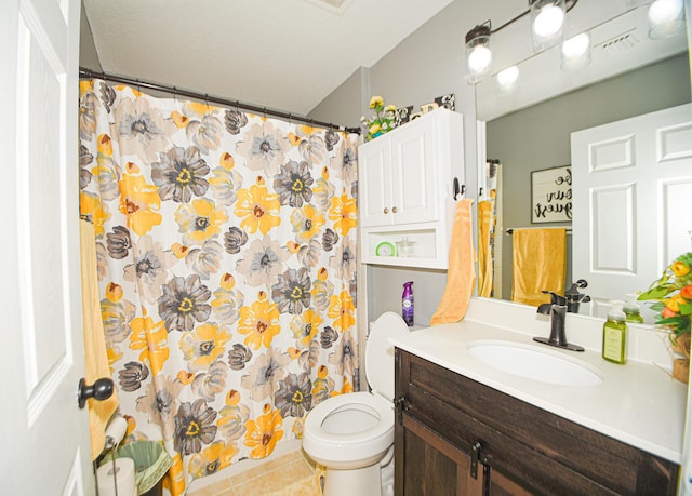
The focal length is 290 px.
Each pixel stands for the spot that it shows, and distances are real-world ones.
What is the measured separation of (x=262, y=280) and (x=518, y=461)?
1428 mm

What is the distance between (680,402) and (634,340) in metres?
0.28

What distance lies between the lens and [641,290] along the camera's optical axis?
940 mm

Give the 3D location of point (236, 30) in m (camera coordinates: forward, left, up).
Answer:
(1.65, 0.63, 1.24)

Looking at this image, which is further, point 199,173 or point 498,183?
point 199,173

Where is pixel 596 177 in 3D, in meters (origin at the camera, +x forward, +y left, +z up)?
(1.03, -0.89, 0.25)

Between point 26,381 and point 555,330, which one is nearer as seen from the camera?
point 26,381

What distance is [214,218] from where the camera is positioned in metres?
1.63

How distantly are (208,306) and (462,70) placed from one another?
5.95 ft

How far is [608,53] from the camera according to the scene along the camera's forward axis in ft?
3.30

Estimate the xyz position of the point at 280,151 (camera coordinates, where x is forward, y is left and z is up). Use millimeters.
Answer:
(1803, 407, 599)

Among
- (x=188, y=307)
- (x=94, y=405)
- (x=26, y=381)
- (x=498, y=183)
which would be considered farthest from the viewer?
(x=188, y=307)

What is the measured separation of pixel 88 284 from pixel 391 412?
4.82ft

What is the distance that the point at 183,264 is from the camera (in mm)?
1557

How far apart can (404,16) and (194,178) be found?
144 centimetres

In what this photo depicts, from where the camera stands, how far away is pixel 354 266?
209 centimetres

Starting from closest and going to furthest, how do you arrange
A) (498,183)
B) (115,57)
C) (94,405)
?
(94,405) → (498,183) → (115,57)

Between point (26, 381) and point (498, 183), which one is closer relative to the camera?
point (26, 381)

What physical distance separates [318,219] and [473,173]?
98cm

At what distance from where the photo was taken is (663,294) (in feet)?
2.69

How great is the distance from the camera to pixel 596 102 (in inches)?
40.6

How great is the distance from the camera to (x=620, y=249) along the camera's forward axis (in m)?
0.98

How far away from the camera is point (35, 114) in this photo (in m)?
0.50
